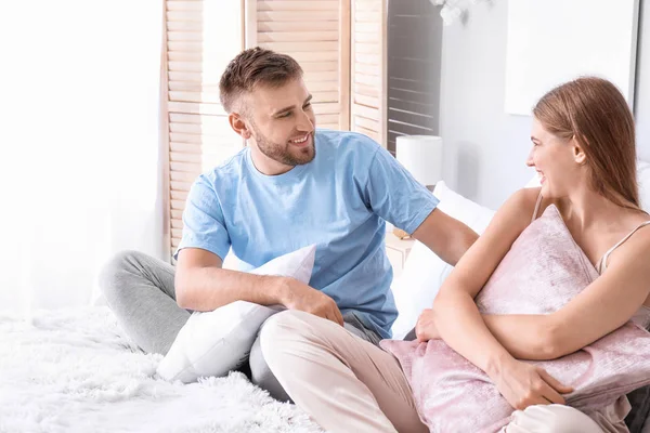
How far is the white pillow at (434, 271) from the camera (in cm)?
277.1
